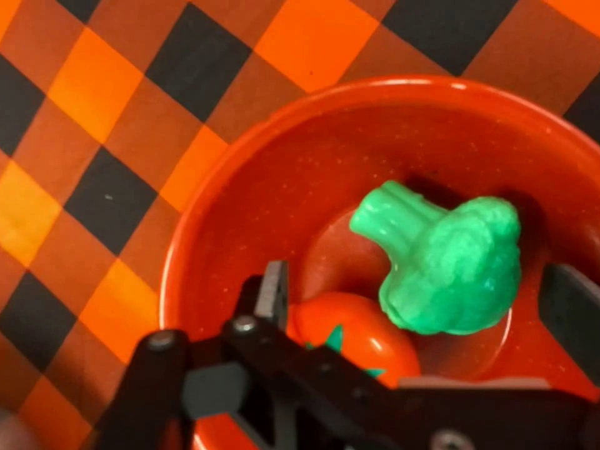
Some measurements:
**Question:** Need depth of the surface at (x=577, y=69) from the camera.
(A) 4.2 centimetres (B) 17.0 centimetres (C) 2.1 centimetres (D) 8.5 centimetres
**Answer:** (B) 17.0 centimetres

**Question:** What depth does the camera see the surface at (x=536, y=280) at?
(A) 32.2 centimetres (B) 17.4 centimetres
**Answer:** (B) 17.4 centimetres

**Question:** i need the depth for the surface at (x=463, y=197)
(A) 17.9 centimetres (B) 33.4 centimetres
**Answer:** (A) 17.9 centimetres

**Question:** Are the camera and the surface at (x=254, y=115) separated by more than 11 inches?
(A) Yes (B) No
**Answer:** (B) No

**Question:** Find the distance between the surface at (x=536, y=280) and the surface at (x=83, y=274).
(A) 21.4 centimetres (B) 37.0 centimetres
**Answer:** (A) 21.4 centimetres

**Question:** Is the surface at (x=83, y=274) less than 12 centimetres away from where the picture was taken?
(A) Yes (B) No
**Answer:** (B) No

